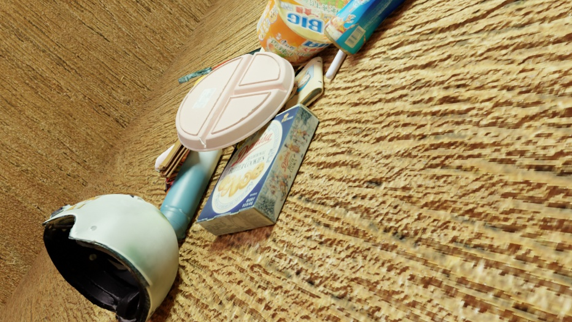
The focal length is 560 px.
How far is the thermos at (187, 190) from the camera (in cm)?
108.3
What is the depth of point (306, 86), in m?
0.935
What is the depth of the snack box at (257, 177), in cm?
85.4
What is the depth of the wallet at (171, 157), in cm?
112.1
